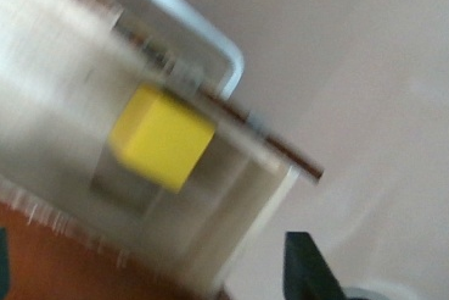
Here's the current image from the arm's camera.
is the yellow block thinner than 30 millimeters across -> No
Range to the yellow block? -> 310 millimeters
